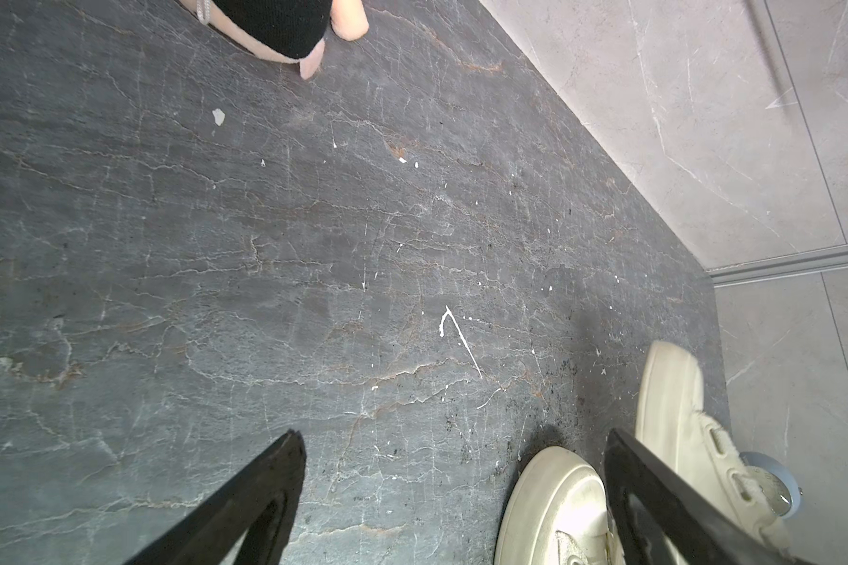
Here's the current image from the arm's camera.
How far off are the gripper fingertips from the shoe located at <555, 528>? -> Close to 21.1 cm.
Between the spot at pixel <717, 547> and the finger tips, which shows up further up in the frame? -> In the frame, the finger tips appear further up.
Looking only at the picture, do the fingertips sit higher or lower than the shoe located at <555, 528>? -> In the picture, the fingertips appear higher than the shoe located at <555, 528>.
